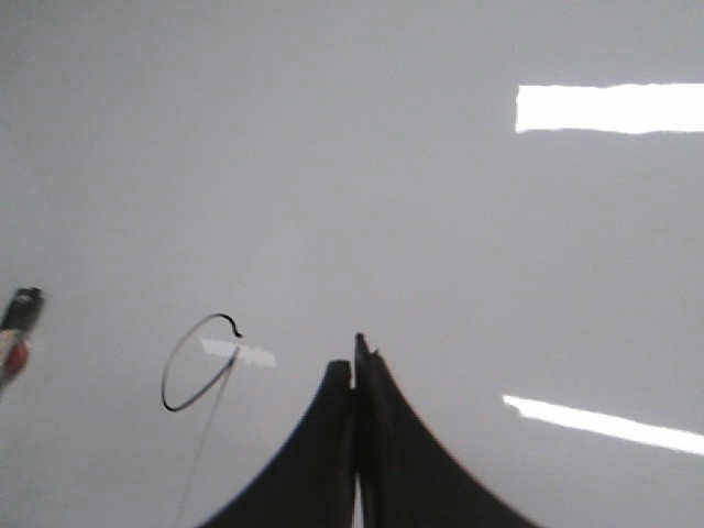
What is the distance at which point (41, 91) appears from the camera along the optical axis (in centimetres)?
66.1

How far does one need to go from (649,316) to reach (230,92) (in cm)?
43.5

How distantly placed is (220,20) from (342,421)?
613 mm

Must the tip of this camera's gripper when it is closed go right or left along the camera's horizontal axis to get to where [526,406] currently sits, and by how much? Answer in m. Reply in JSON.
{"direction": "right", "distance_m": 0.116}

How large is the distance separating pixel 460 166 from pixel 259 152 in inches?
7.79

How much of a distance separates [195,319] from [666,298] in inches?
14.65

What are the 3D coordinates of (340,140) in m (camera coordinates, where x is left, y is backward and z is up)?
(0.008, -0.502, 0.103)

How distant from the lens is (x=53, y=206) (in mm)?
583

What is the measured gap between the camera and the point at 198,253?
0.51 m

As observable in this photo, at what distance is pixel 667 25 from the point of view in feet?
1.41

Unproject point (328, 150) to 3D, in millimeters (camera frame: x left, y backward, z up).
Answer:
(19, -502, 94)

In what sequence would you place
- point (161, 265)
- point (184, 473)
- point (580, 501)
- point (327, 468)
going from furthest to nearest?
point (161, 265)
point (184, 473)
point (580, 501)
point (327, 468)

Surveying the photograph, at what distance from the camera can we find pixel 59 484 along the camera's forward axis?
47.9 centimetres

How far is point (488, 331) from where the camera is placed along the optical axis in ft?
1.28

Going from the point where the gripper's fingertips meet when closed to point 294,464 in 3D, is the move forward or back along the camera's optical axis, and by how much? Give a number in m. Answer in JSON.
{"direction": "back", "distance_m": 0.041}

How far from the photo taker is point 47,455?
49.2 cm

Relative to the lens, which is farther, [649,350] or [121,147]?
[121,147]

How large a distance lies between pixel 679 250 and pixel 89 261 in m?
0.51

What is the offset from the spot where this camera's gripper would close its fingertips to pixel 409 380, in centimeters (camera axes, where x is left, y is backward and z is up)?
(-4.2, -28.1, -6.2)

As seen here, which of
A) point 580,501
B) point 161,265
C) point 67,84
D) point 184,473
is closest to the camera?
point 580,501

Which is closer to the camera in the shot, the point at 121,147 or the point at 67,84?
the point at 121,147

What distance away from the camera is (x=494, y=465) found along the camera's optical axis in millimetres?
359

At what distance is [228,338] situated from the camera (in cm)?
47.3

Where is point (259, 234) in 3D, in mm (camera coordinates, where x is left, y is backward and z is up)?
(82, -496, 15)

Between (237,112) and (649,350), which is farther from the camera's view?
(237,112)

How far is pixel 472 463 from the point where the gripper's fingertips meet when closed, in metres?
0.28

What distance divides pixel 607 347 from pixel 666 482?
0.279 ft
